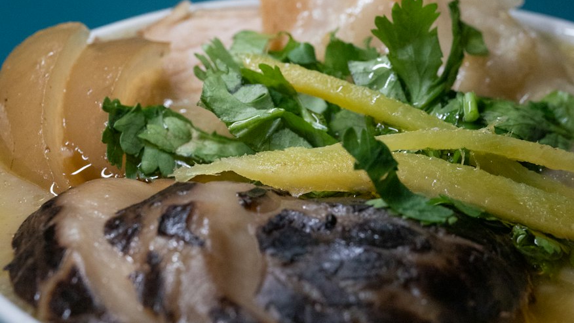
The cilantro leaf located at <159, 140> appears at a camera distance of 237 mm.
